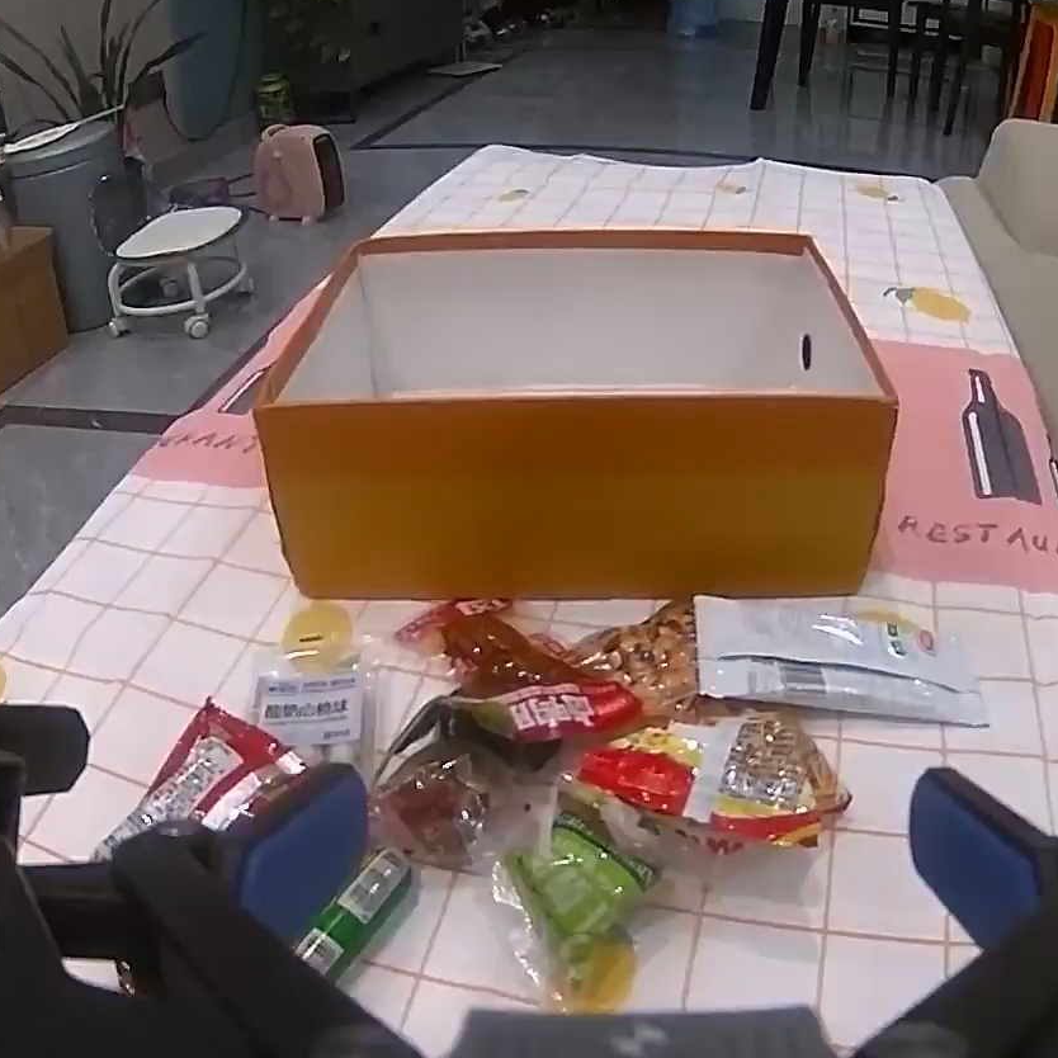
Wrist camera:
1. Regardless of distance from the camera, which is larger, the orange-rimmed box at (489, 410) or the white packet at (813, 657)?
orange-rimmed box
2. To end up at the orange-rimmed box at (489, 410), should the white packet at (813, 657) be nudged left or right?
left
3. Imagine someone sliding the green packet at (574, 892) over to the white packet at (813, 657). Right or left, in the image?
right
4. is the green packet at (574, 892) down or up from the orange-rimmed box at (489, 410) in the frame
down
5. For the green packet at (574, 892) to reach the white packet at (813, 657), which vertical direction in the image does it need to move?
up
